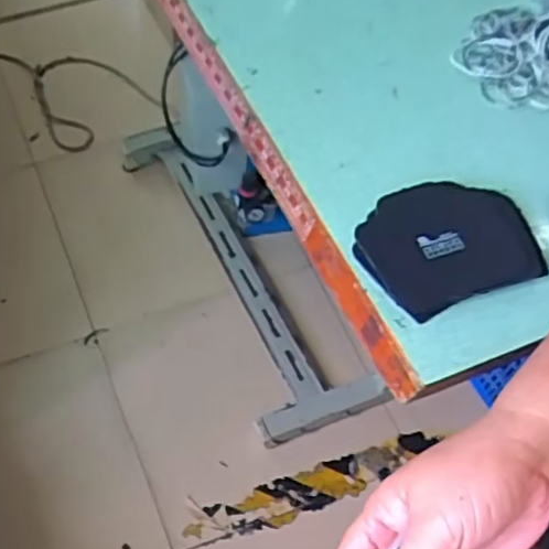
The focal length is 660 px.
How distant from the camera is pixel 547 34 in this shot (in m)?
0.765

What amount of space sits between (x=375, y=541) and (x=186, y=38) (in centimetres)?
64.8

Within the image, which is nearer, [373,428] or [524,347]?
[524,347]

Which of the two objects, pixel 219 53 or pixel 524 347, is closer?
pixel 524 347

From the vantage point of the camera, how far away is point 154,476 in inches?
48.53

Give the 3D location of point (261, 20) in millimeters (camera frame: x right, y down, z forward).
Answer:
(-19, -265, 804)

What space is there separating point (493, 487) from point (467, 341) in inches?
10.93

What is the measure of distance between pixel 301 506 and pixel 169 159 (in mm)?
880

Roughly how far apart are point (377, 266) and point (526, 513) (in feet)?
1.007

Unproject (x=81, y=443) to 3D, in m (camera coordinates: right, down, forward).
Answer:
(-0.383, 0.334, 1.241)

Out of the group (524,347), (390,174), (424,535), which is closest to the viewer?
(424,535)

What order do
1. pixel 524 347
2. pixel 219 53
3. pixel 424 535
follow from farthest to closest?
pixel 219 53, pixel 524 347, pixel 424 535

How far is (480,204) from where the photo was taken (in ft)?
2.131

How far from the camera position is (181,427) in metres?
1.274

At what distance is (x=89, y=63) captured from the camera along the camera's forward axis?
1891 millimetres

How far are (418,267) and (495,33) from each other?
0.314 meters

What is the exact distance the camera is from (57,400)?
127.2 centimetres

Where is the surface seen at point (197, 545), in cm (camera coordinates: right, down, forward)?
(-14.4, 51.1, 116.8)

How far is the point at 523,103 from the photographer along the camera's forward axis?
2.446 ft

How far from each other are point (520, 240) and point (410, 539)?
37.1 cm

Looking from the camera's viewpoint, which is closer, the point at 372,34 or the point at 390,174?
the point at 390,174

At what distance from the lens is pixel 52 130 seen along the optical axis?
1.802 meters

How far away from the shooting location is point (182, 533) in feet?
3.875
